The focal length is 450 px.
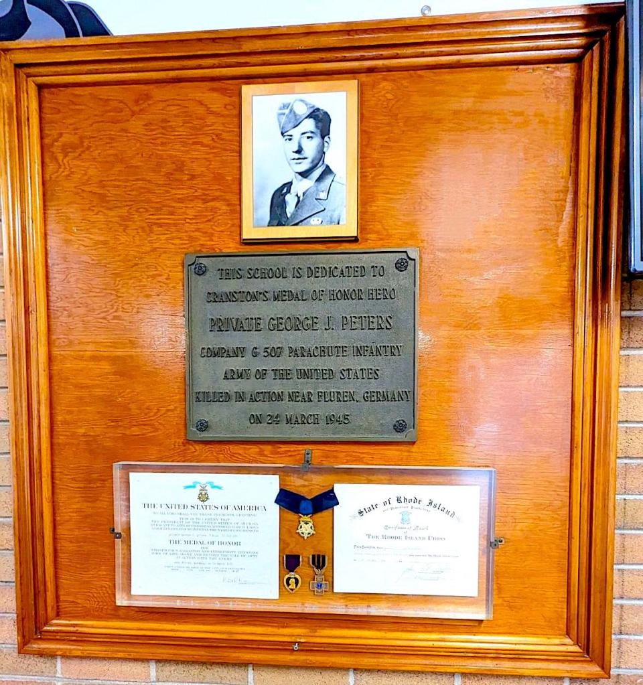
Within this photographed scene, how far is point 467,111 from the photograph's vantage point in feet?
3.80

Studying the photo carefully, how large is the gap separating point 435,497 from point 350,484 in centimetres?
23

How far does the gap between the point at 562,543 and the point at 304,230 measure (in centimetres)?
108

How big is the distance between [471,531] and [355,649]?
45 centimetres

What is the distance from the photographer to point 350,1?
1.19m

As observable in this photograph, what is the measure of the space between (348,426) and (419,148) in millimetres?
762

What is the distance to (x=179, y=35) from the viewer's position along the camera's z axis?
117cm

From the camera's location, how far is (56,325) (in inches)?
49.9

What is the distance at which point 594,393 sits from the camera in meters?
1.16

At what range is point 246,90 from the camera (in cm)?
119

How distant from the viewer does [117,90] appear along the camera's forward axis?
1.22 metres

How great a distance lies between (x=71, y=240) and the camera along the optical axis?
4.12 feet

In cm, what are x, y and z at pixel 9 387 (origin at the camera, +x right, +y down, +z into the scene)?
(-88, 13, 126)

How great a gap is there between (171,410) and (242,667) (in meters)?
0.75

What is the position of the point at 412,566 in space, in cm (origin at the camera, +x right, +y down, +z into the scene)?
(25, 61, 122)

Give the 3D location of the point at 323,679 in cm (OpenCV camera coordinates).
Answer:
(1, 94, 125)

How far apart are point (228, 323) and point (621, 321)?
1.04 meters

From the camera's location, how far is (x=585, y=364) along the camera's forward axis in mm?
1161
